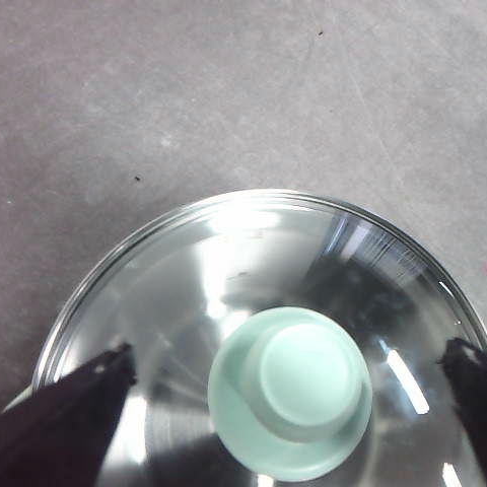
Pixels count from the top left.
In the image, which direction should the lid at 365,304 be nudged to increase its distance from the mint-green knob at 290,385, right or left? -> right
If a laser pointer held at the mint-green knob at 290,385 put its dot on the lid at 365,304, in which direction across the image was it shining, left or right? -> right
